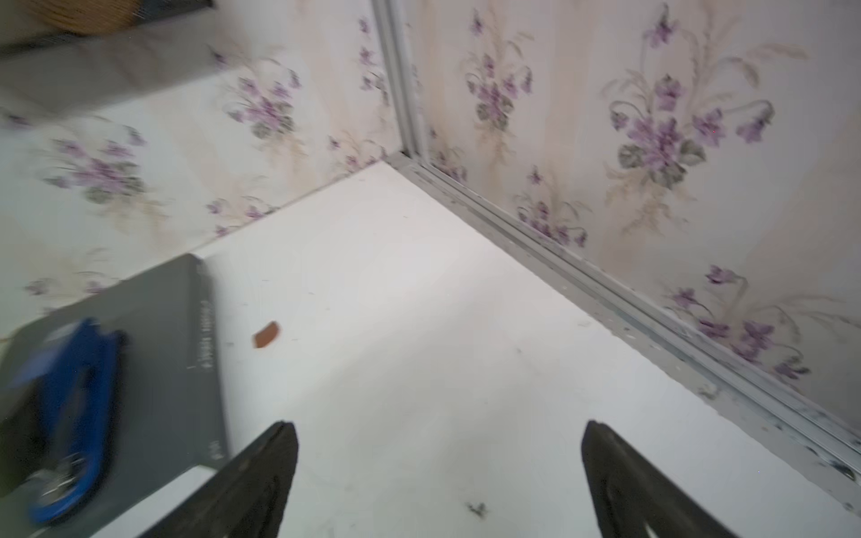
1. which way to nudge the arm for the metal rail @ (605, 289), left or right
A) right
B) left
A
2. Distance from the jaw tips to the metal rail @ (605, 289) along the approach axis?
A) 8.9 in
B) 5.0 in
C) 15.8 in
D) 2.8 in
A
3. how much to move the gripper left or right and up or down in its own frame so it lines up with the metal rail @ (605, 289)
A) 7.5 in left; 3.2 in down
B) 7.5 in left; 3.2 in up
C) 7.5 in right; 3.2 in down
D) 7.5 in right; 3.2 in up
C
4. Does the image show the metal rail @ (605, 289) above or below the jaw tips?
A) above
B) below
A
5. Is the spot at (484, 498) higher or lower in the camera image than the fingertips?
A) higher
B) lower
B
